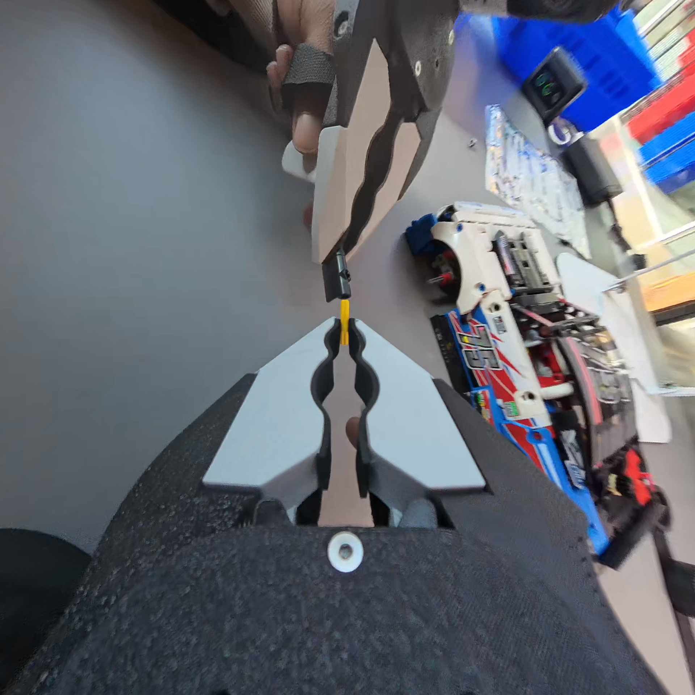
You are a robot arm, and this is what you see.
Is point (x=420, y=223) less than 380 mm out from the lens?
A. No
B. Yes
B. Yes
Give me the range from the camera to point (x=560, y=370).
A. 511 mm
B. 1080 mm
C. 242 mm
C. 242 mm
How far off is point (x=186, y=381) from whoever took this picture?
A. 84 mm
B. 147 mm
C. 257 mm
B. 147 mm
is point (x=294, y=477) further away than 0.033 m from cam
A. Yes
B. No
A. Yes
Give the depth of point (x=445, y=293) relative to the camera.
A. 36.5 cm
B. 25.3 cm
B. 25.3 cm
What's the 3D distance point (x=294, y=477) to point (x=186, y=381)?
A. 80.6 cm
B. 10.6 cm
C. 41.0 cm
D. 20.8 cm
B. 10.6 cm
